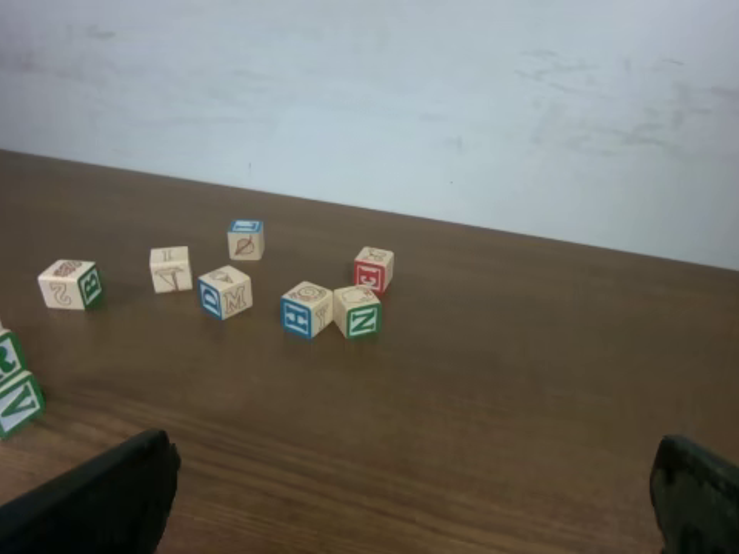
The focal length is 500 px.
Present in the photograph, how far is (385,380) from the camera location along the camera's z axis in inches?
14.38

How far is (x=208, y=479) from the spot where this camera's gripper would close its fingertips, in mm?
232

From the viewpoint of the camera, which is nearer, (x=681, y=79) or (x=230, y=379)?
(x=230, y=379)

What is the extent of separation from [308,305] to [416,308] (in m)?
0.106

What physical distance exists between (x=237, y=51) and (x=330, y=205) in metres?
0.207

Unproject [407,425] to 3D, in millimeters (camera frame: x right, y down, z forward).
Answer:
(25, 98, 328)

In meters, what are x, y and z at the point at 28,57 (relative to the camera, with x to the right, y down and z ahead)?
(-0.437, -0.282, 0.675)

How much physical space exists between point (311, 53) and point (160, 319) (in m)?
0.339

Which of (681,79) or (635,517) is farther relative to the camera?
(681,79)

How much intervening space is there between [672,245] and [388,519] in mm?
477

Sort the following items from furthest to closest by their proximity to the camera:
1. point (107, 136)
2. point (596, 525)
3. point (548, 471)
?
point (107, 136) → point (548, 471) → point (596, 525)

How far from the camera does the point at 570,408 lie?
13.62 inches

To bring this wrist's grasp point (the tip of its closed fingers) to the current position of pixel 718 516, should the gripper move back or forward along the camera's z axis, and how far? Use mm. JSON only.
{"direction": "back", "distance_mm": 24}

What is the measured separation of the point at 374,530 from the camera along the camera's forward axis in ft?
0.866

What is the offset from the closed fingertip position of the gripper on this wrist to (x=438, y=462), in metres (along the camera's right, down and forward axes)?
(0.035, 0.079, 0.209)

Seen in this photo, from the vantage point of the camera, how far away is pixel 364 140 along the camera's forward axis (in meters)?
0.601

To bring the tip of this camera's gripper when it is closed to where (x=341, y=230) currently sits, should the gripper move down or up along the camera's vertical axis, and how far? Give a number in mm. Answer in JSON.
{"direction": "up", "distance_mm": 89}

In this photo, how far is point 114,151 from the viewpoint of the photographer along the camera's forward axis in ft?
2.333

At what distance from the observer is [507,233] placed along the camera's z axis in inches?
23.80

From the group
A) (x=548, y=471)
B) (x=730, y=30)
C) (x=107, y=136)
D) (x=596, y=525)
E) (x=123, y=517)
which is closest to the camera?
(x=123, y=517)

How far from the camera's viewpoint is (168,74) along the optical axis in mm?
631

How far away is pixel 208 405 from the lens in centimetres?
33.9

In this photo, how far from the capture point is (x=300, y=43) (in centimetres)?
56.6

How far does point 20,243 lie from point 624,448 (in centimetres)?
57.3

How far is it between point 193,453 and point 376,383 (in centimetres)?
12.7

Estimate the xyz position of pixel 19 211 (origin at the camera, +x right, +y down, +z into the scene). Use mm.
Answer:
(-390, -73, 589)
